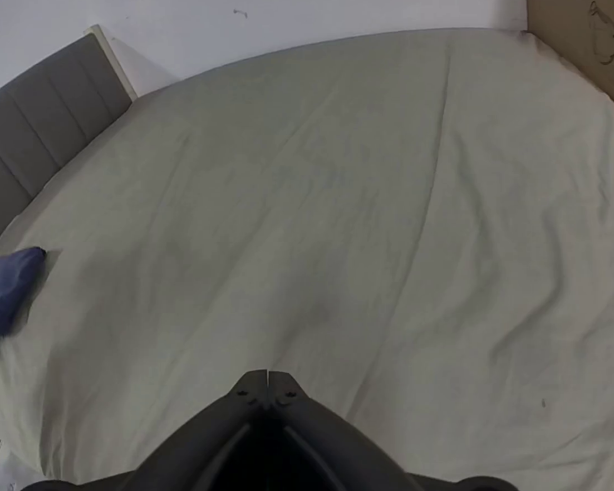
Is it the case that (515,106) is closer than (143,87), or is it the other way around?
(515,106)

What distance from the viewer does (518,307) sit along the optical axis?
0.220 meters

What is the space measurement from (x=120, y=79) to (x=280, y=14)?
0.720 m

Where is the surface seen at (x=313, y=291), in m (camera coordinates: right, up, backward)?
(0.006, -0.040, -0.277)

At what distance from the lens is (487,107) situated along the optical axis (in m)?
0.415

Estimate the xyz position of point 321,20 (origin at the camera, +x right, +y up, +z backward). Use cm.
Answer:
(6.9, 71.9, -85.2)

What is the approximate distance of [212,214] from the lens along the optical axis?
0.388 metres

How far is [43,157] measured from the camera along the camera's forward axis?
29.30 inches

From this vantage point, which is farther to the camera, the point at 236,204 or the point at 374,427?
the point at 236,204

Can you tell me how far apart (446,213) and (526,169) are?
13.5cm

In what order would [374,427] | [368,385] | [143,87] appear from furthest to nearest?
[143,87], [368,385], [374,427]

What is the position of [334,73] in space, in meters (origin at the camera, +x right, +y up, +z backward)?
(0.071, 0.380, -0.636)

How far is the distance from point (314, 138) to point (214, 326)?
0.307 metres

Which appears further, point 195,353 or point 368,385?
point 195,353

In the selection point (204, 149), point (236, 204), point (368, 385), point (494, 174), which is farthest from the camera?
point (204, 149)

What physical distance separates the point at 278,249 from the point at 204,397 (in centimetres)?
16.0

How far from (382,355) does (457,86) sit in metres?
0.486

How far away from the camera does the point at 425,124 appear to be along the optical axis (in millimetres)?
414

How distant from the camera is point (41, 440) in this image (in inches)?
8.26

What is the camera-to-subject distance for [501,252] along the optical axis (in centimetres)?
25.7

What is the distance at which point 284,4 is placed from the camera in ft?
2.705

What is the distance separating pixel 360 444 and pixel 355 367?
0.169m

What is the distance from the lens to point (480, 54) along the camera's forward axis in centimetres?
57.4
